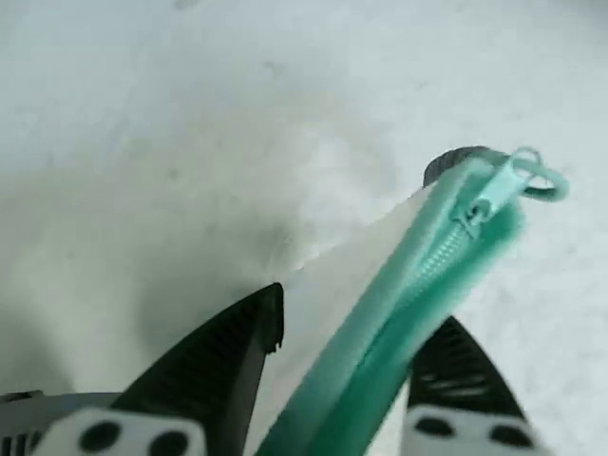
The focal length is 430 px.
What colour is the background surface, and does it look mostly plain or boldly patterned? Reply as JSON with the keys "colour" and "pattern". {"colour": "white", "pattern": "mostly plain"}
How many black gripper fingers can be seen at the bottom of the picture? There are two black gripper fingers.
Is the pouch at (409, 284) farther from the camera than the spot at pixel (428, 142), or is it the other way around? the spot at pixel (428, 142)
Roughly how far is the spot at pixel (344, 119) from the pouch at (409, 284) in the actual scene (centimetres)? 20.6 cm
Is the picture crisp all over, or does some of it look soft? Some of it looks soft and blurry rather than crisp all over.
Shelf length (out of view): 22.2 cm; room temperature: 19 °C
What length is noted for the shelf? 22.2 cm
